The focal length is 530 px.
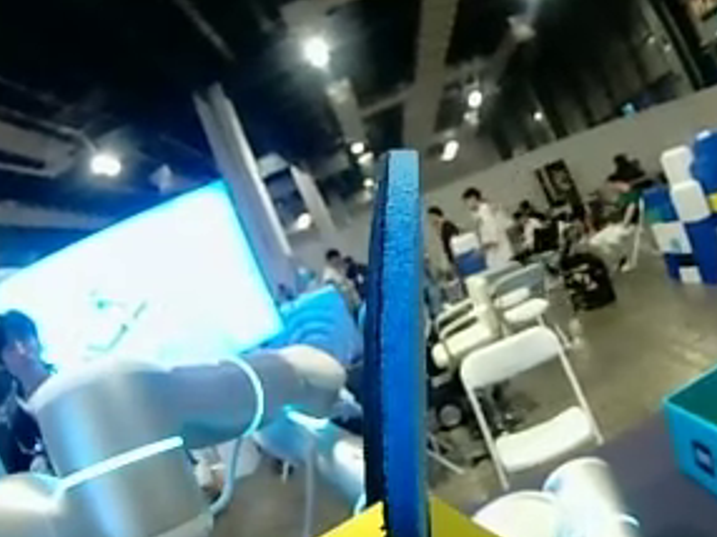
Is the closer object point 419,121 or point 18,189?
point 18,189

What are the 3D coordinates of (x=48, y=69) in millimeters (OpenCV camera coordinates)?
(-3066, -1983, 4280)

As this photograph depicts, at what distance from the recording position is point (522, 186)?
643.0 cm

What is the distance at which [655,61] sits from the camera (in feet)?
18.80

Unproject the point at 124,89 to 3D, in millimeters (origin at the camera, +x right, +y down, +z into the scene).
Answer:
(-2569, -1962, 5119)

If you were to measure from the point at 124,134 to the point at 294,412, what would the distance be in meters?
5.96

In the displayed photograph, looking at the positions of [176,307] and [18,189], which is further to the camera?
[18,189]

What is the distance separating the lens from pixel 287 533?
119.53 inches

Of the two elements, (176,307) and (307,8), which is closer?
(176,307)

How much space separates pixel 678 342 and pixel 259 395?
333.4cm

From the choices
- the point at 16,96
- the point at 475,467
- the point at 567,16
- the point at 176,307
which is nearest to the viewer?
the point at 176,307

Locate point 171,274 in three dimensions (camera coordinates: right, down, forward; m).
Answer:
(-0.705, 0.015, 1.907)

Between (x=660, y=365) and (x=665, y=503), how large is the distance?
2597 mm

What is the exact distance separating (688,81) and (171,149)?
6546mm

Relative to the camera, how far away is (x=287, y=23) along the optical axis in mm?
5339

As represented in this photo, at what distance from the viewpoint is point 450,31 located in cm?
621.3

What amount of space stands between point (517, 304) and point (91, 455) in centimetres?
414.9

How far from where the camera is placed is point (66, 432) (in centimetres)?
37.4

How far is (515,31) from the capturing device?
6.59m

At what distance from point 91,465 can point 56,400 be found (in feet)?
0.20

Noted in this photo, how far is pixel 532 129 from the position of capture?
21.928 feet

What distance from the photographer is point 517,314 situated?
3889 millimetres

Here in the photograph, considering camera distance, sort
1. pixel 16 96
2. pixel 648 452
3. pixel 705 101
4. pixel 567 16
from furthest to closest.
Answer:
pixel 567 16
pixel 705 101
pixel 16 96
pixel 648 452
